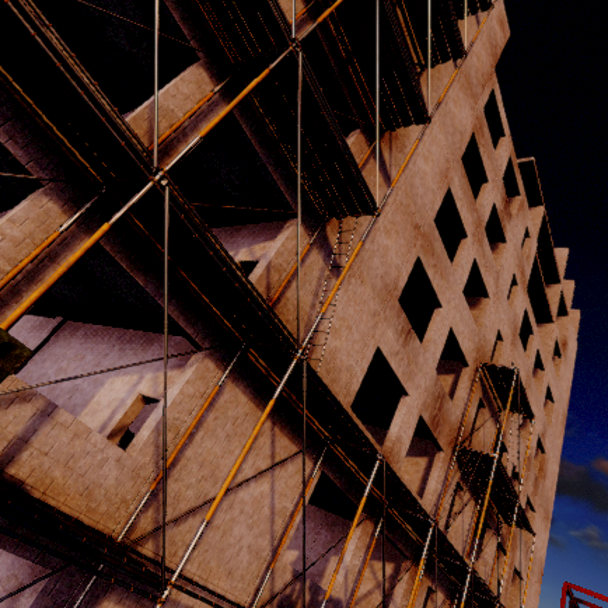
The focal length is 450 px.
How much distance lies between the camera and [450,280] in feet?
58.9

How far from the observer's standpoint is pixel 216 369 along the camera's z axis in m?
9.10

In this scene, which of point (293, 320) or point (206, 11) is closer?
point (206, 11)

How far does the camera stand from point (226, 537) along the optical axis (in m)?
9.51

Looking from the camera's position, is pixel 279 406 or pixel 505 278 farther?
pixel 505 278

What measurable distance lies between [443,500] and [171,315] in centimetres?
1381

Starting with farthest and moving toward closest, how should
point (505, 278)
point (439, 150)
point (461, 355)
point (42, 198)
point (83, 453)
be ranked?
point (505, 278)
point (461, 355)
point (439, 150)
point (83, 453)
point (42, 198)

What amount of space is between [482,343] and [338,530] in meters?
10.3

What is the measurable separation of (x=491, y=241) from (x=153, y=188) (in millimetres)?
22376

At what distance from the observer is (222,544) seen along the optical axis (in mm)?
9432

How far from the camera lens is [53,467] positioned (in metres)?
6.88

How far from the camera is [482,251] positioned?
20.8m

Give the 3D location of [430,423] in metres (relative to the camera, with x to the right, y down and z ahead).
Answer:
(4.74, 4.37, 16.87)

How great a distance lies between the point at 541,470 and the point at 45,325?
3093 centimetres

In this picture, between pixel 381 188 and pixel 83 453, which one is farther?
pixel 381 188

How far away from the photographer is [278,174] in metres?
10.2

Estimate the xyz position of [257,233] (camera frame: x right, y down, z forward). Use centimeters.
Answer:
(-126, -199, 1223)

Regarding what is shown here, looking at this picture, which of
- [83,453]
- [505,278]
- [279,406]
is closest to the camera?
[83,453]

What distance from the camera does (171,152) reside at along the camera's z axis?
8.06 metres

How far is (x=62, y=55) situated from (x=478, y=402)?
69.7ft

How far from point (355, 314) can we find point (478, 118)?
13175 millimetres

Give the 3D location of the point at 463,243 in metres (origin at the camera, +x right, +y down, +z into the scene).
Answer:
(7.00, -2.73, 19.35)

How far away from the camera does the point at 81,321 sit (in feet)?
44.9
